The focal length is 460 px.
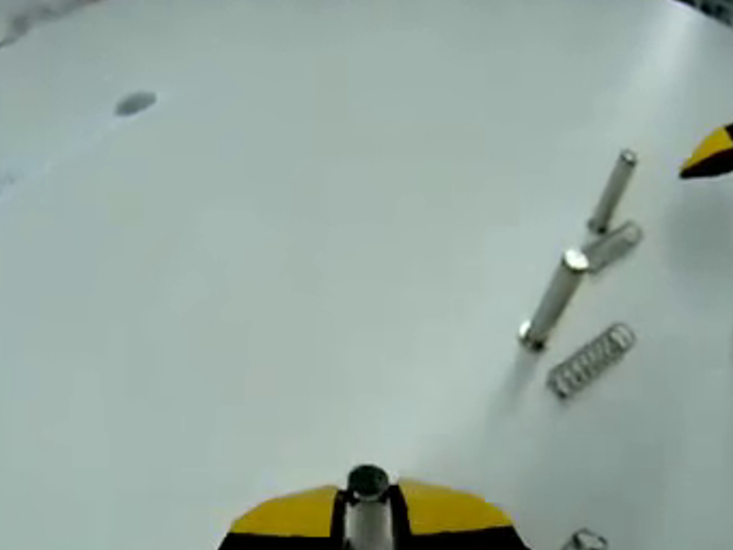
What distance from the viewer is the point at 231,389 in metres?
0.19

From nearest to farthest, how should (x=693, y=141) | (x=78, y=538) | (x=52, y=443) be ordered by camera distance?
1. (x=78, y=538)
2. (x=52, y=443)
3. (x=693, y=141)

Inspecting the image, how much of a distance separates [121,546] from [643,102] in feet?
1.84

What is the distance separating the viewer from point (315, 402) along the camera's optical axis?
0.619ft

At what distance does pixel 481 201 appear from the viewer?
277 mm

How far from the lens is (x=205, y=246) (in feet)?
0.80

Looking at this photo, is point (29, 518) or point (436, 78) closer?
point (29, 518)

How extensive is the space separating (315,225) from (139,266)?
0.342 feet

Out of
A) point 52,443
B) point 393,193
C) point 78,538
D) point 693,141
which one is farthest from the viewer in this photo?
point 693,141

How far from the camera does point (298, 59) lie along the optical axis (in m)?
0.41

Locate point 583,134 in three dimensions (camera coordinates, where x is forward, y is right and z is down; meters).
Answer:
(0.344, 0.184, -0.118)

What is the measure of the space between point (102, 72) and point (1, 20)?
67.9 centimetres

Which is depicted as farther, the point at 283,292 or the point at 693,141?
the point at 693,141

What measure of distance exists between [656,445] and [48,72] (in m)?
0.69

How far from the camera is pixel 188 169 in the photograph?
292 millimetres

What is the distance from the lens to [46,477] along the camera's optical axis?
15.2 cm

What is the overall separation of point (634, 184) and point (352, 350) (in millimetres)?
254

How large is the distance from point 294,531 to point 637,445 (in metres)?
0.17

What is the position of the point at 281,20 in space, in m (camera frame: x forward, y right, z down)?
(0.507, -0.106, -0.321)

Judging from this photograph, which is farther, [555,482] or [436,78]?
[436,78]

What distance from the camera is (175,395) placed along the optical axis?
0.19 meters

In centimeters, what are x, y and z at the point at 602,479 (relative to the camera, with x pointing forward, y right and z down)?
(16.5, 10.2, 8.8)

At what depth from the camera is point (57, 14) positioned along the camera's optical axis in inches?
31.54
